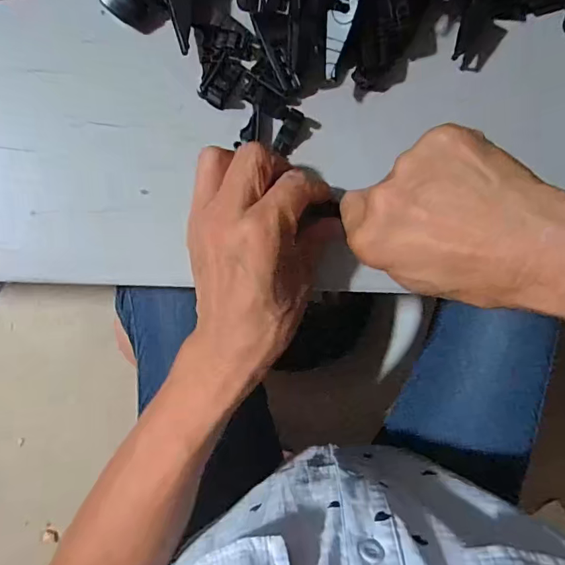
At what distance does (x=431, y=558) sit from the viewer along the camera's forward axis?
0.23m

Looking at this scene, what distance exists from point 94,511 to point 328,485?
144 millimetres

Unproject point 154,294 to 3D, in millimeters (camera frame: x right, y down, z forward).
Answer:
(-103, 9, 362)

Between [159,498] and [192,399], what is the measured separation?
0.216ft

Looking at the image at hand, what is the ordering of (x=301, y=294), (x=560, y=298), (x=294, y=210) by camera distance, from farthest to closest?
(x=301, y=294), (x=294, y=210), (x=560, y=298)

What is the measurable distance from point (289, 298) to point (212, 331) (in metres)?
0.05

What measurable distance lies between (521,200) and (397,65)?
0.440 feet

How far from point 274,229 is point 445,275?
0.08 meters

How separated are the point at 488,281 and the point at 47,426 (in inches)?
33.11

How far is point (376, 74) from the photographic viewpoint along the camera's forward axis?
26.9cm

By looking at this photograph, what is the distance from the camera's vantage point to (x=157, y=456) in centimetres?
26.3

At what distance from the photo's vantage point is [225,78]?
262 millimetres

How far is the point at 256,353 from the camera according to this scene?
24.2cm

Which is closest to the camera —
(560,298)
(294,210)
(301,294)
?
(560,298)

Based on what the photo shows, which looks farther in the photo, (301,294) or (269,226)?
(301,294)

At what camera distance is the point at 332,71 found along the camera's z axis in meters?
0.25

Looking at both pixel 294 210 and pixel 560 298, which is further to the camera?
pixel 294 210

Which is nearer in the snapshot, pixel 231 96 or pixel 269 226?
pixel 269 226

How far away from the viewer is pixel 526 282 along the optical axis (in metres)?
0.19

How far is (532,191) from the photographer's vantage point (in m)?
0.19

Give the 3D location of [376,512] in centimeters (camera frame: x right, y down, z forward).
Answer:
(5.4, 13.0, 26.1)

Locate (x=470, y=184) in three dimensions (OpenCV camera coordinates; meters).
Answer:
(0.083, -0.043, 0.193)

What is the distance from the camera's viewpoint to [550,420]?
402 millimetres
